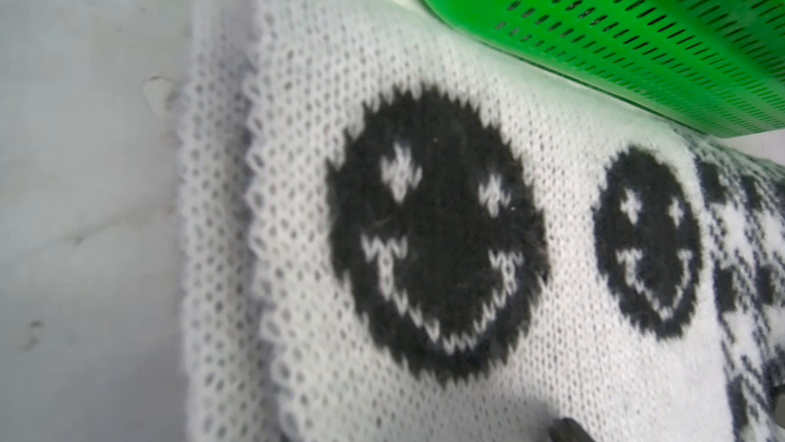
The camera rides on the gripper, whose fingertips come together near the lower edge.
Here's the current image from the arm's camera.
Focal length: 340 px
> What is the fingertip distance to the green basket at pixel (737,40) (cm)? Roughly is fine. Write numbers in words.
Eighteen centimetres
